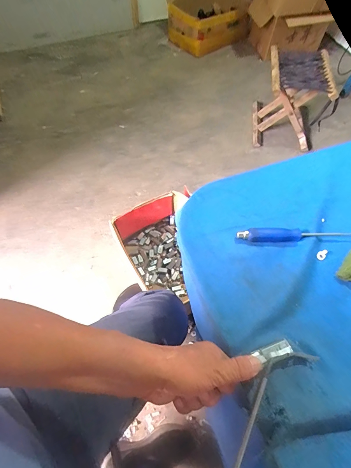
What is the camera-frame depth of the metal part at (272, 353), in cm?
32.5
